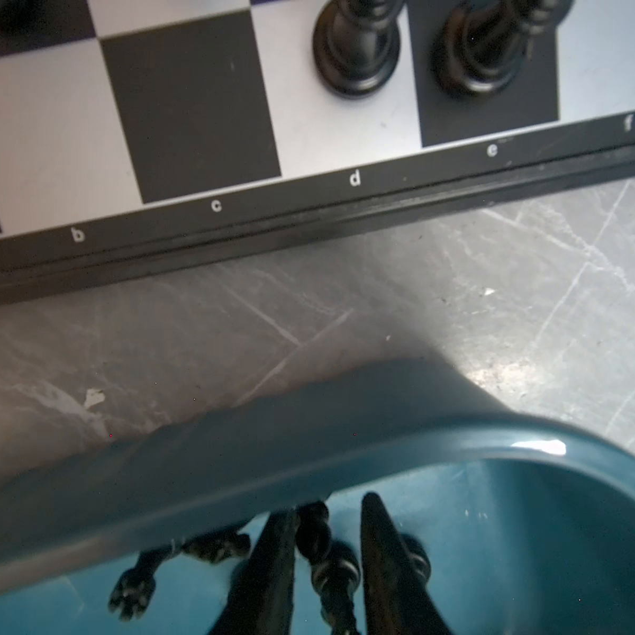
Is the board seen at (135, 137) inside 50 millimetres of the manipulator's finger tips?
no
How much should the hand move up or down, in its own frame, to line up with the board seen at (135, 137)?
up 84 millimetres
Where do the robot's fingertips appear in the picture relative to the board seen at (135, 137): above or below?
below
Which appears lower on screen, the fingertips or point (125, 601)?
point (125, 601)
